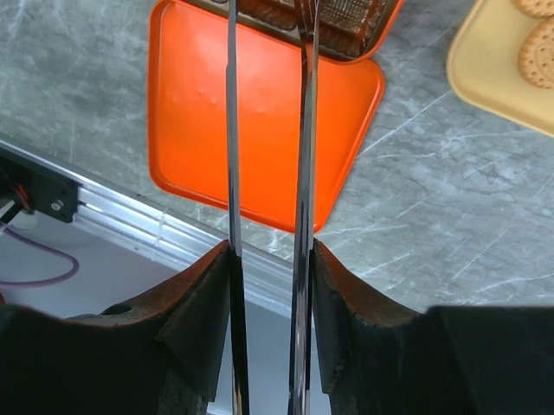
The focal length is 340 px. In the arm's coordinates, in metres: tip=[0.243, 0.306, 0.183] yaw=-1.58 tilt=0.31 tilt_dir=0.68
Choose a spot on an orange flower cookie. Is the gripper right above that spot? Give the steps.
Orange flower cookie: at (537, 49)
Spot straight below the gripper: (318, 109)
Error right in the picture ≈ 0.141 m
Error up in the picture ≈ 0.054 m
Picture right, in the arm's axes = (cos(yaw), sin(yaw)) = (cos(-1.58), sin(-1.58)) = (-0.009, -1.000)
Picture up, in the arm's axes = (-sin(yaw), cos(yaw)) = (1.000, -0.009)
Move = error right × picture right + error up × picture up = 0.141 × (-0.009, -1.000) + 0.054 × (1.000, -0.009) = (0.053, -0.141) m
Target = tip + move = (0.243, 0.306) + (0.053, -0.141) = (0.296, 0.165) m
Distance to move = √(0.053² + (-0.141)²) = 0.151 m
Lined up (within 0.02 m)? 0.151 ≥ 0.02, so no
